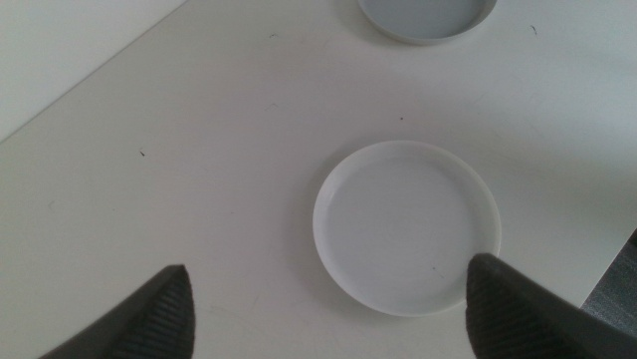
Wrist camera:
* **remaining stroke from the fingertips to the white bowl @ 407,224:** 12.3in
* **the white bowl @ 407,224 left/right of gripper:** Right
